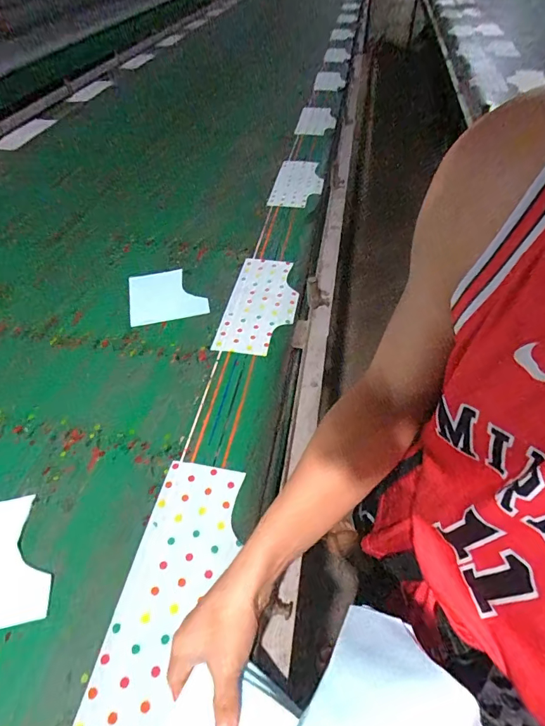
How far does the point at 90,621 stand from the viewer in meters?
0.469

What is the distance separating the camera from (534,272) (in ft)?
0.741

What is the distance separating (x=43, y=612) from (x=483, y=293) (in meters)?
0.555

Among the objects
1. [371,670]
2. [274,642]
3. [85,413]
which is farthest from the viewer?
[85,413]

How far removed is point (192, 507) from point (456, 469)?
33.1 centimetres

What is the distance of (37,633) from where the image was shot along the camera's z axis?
461 millimetres

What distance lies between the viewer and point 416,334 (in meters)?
0.362

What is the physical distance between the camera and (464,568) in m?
0.401

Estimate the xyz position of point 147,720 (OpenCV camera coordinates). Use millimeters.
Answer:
(-122, 349, 411)

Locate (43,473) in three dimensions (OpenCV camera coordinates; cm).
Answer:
(-32.6, 15.6, 58.4)

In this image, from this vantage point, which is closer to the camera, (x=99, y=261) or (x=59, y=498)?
(x=59, y=498)

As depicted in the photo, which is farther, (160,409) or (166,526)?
(160,409)

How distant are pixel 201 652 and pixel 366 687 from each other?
0.158 m

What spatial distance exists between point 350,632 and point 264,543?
99 mm

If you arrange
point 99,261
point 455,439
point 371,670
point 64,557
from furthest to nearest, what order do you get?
1. point 99,261
2. point 64,557
3. point 455,439
4. point 371,670

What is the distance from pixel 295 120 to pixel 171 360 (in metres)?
1.235

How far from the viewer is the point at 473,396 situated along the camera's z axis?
0.298 m

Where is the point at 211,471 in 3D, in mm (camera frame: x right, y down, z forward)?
(-86, 152, 583)

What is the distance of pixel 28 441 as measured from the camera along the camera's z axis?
0.618 meters

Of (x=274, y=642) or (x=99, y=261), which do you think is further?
(x=99, y=261)

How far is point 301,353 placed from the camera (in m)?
0.738

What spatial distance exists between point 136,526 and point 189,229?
0.766 metres

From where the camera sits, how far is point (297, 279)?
34.81 inches
